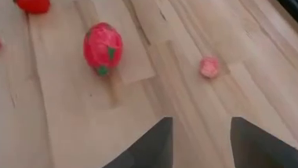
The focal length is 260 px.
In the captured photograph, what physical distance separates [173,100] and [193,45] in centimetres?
9.4

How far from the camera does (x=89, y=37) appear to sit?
1.013 feet

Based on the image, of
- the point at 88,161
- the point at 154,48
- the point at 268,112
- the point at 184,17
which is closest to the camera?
the point at 88,161

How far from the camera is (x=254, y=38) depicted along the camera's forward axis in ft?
1.197

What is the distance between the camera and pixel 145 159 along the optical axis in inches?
2.69

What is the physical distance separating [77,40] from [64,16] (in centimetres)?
5.2

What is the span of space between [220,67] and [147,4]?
0.157m

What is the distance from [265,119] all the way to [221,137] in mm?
62

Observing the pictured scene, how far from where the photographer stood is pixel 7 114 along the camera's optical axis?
0.995 ft

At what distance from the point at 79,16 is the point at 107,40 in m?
0.112

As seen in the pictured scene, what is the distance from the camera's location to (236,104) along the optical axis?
30.6 centimetres

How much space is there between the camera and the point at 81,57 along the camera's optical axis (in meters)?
0.347

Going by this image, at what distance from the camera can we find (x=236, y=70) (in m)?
0.333

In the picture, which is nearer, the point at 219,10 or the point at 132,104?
the point at 132,104

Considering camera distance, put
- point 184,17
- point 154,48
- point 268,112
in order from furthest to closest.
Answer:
1. point 184,17
2. point 154,48
3. point 268,112

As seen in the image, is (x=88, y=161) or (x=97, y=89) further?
(x=97, y=89)

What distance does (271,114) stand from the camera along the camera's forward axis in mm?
296

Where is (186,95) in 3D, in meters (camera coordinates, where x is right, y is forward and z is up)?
(0.047, 0.313, -0.014)

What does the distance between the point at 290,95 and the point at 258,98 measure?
0.045 m

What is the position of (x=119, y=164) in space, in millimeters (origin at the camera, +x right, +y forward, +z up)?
(-7, 67, -21)

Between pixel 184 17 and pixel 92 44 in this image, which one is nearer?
pixel 92 44

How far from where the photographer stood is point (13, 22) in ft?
1.255

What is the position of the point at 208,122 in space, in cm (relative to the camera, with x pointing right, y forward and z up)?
(7.1, 29.2, -4.6)
